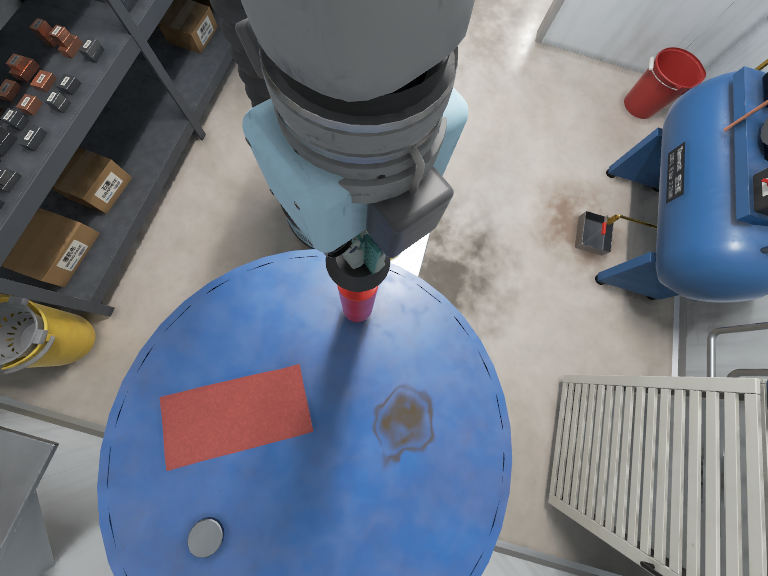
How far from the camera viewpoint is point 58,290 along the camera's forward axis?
4.263 feet

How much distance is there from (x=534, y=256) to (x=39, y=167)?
6.574ft

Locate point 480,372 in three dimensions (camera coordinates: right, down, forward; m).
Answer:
(0.153, 0.134, 0.503)

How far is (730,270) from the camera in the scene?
1.099m

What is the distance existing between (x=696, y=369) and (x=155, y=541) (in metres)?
2.074

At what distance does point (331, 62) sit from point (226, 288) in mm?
493

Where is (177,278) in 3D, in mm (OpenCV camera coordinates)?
(-969, -45, 1490)

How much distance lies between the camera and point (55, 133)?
1.030 meters

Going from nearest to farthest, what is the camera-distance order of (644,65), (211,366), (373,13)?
1. (373,13)
2. (211,366)
3. (644,65)

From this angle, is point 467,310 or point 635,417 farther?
point 467,310

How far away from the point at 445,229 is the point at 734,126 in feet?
3.725

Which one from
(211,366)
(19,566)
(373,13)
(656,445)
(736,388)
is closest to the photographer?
(373,13)

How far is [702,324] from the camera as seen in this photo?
5.013ft

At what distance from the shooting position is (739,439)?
0.762 m

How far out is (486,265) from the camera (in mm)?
1637

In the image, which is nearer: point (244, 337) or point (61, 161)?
point (244, 337)

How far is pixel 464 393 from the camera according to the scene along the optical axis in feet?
1.617

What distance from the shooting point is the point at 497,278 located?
5.328 ft

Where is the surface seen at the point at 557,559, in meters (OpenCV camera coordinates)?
(0.724, 1.133, 1.326)

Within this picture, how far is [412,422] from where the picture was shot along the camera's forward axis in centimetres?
47.5

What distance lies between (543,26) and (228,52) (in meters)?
1.870

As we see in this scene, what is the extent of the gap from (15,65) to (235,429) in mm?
1464

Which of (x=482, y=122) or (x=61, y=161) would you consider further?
(x=482, y=122)
